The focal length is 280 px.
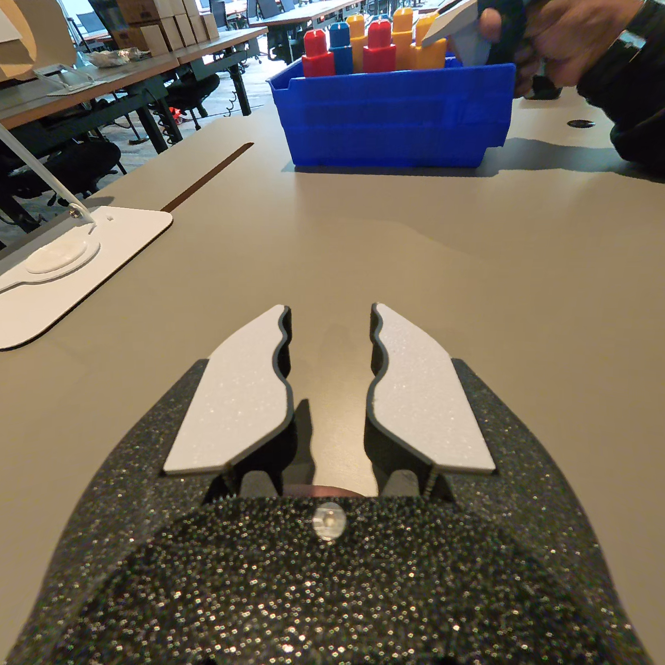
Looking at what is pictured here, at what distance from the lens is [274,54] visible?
3.483m

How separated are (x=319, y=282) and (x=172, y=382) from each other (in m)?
0.146

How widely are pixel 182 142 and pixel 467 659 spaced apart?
740 millimetres

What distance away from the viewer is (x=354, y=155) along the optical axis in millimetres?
392

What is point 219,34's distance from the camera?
2301mm

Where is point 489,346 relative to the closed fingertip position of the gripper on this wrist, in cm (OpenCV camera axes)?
(11.3, 2.0, 5.7)

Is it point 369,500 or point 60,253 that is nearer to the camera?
point 369,500

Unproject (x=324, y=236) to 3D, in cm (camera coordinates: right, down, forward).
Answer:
(-0.9, -10.5, 30.6)

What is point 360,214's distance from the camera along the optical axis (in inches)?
12.88

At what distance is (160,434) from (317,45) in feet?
1.476

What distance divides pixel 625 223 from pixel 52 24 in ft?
7.173

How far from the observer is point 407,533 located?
0.049 m

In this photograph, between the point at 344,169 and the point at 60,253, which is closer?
the point at 60,253

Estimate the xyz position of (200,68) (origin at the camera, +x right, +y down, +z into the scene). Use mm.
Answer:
(-882, -1761, 1863)

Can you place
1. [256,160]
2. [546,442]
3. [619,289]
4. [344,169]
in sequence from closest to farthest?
1. [546,442]
2. [619,289]
3. [344,169]
4. [256,160]

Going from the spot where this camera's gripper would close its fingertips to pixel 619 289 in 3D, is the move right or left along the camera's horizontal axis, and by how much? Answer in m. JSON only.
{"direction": "right", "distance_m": 0.227}

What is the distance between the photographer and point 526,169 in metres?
0.354

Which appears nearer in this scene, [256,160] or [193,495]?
[193,495]

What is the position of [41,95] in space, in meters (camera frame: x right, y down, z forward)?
(-1.303, -1.062, 1.250)

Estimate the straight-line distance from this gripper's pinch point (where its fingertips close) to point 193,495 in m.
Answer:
0.101

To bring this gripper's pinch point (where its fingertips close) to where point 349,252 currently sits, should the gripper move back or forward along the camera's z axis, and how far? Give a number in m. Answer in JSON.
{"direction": "forward", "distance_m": 0.141}

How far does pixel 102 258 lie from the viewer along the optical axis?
0.316 m

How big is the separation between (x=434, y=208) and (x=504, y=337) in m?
0.186

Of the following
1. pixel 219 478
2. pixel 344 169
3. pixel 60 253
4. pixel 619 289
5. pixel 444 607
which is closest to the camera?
pixel 444 607

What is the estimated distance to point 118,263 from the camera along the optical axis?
30.7 cm

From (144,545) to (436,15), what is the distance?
477 millimetres

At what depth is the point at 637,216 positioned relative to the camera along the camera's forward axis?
0.273m
